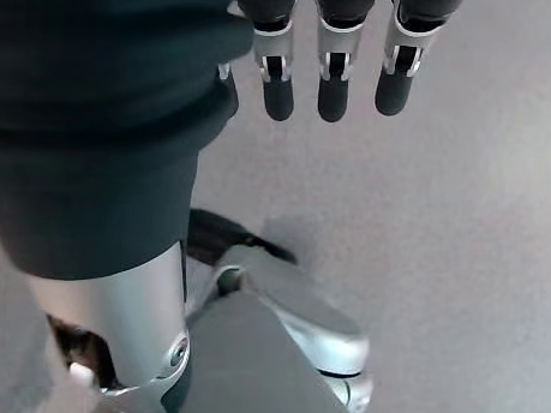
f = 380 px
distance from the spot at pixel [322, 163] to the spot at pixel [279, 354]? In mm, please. 413
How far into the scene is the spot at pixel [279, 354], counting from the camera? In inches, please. 8.1
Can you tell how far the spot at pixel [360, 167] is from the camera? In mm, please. 589
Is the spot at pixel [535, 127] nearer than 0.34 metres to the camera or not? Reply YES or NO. NO
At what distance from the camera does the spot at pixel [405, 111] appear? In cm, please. 60.8
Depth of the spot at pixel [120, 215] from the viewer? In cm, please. 7.2
